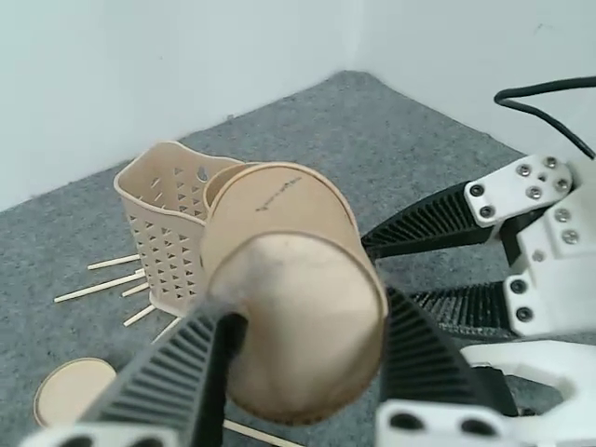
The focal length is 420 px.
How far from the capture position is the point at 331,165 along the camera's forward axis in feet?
1.882

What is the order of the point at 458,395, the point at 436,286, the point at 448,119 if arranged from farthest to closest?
the point at 448,119 → the point at 436,286 → the point at 458,395

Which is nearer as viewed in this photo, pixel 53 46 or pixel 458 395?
pixel 458 395

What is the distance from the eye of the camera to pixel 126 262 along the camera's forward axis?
16.46 inches

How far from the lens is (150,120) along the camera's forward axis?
0.614 metres

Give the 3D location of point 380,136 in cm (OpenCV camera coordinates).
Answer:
(13.9, -12.3, 63.6)

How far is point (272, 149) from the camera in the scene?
1.870 feet

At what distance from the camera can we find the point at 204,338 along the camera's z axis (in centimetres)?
10.0

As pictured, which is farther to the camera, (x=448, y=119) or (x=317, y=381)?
(x=448, y=119)

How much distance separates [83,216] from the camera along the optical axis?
44.3 cm

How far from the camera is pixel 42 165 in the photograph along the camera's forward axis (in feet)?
1.776

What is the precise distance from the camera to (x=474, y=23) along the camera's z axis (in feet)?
2.137

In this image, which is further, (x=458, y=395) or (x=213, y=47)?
(x=213, y=47)

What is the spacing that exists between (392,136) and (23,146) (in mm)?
497

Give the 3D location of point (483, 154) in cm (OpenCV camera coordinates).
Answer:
(30.3, -9.9, 65.7)

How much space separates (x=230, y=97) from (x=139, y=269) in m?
0.365

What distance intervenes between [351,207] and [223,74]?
295 millimetres

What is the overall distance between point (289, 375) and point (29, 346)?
333 mm

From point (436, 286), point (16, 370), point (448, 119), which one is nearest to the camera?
point (16, 370)

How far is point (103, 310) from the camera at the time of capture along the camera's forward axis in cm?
38.4

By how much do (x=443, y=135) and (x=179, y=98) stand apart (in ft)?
1.345

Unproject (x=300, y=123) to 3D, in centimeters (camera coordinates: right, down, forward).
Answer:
(1.8, -13.9, 61.9)

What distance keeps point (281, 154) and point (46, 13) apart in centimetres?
30.5
